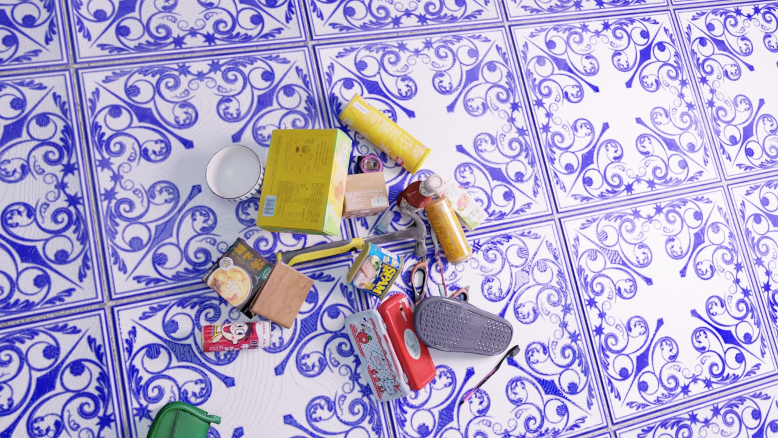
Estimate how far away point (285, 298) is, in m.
1.125
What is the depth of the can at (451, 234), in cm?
122.9
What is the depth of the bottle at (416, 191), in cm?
116.4
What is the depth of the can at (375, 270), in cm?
116.8
